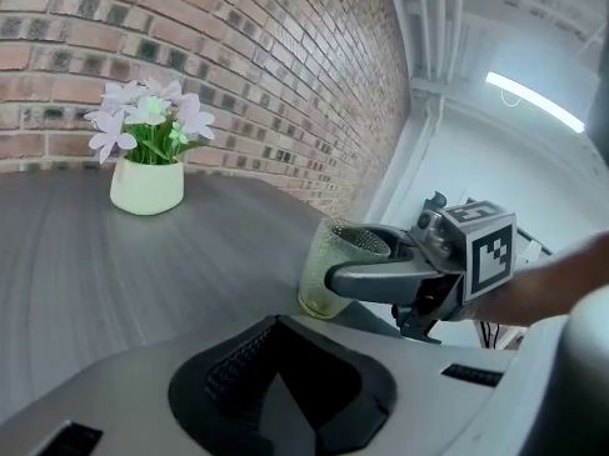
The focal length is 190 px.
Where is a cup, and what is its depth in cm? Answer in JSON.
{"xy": [338, 242], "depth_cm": 15.8}
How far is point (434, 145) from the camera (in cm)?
229.3
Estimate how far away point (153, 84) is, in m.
0.210
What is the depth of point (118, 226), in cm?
21.0
